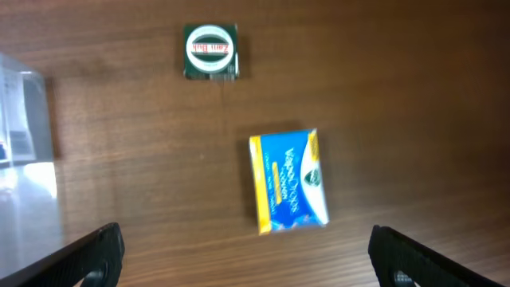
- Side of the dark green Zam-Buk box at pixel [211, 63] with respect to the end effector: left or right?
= left
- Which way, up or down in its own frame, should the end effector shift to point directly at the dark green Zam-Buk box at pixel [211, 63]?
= up
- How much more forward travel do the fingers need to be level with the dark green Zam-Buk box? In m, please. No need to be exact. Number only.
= 0.25
